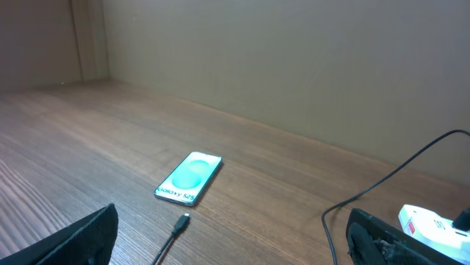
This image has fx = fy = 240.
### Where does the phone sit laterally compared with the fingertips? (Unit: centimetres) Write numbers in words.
left by nine centimetres

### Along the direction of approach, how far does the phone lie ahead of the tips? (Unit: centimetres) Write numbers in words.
twenty-three centimetres

